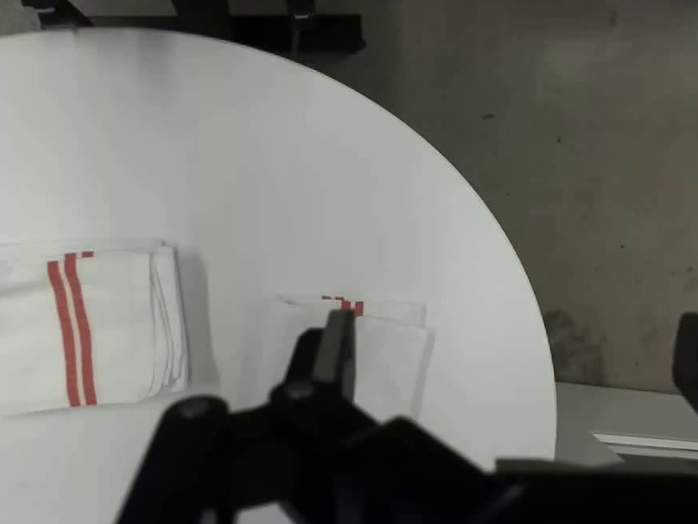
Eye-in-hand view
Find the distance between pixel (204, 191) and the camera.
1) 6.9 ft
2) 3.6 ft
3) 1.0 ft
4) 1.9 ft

4) 1.9 ft

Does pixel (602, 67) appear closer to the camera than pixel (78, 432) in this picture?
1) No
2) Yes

1) No

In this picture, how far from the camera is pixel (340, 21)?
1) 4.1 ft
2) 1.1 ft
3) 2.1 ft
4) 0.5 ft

1) 4.1 ft

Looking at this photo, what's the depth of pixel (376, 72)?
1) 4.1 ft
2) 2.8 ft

1) 4.1 ft

